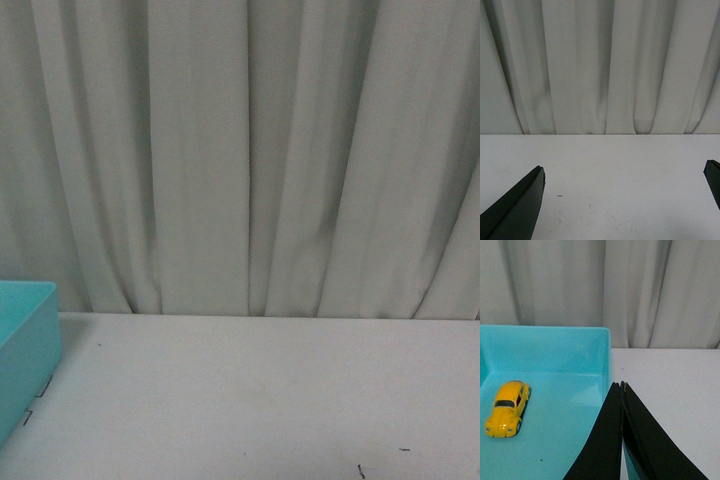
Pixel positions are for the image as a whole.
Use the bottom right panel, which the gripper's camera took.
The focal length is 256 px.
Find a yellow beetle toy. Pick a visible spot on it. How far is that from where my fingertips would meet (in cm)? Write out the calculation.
Where the fingertips would meet: pixel (614, 384), depth ~ 10.2 cm
Yellow beetle toy: pixel (507, 408), depth ~ 37.8 cm
Ahead = object depth - fingertip depth = 37.8 - 10.2 = 27.6 cm
Right of the fingertips ~ -13.4 cm
Down from the fingertips ~ 9.4 cm
Distance = sqrt(ahead**2 + right**2 + down**2) = sqrt(27.6**2 + (-13.4)**2 + 9.4**2) = 32.1 cm
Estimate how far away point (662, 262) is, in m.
0.457
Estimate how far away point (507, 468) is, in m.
0.330
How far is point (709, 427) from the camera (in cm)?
39.4
